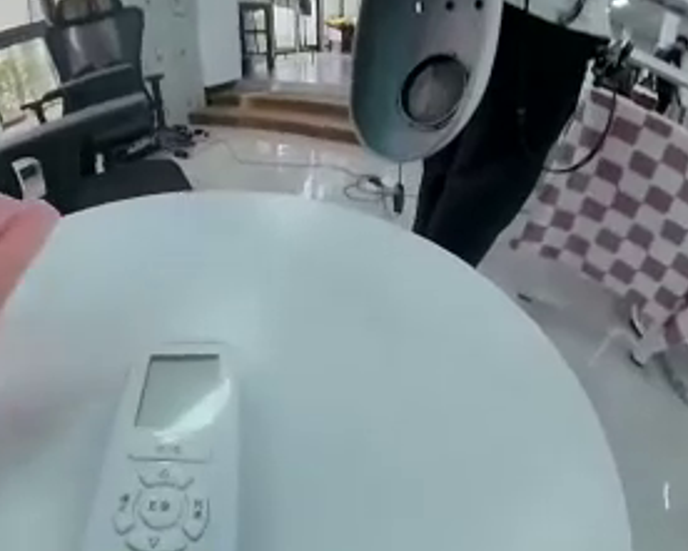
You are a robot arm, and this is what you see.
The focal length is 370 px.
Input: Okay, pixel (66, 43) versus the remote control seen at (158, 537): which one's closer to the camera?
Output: the remote control seen at (158, 537)
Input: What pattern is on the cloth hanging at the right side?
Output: A checkered pattern
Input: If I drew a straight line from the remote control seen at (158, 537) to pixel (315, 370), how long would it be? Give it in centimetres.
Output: 11.6 cm
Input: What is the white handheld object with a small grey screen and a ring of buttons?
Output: It is a remote control.
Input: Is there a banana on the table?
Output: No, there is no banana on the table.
